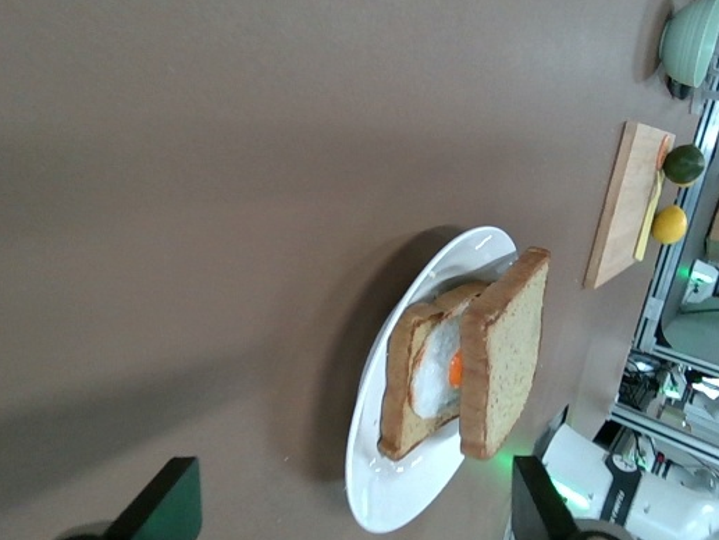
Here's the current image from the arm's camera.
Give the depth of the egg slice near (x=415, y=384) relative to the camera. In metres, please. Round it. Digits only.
0.36
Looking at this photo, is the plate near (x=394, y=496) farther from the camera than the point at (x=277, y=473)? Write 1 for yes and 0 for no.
1
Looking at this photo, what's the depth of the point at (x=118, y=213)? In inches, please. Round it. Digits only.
7
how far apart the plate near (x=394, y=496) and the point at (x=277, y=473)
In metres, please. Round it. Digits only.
0.12
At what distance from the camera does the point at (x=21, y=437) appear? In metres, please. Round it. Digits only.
0.18
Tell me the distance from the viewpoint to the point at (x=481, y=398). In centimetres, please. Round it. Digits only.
35
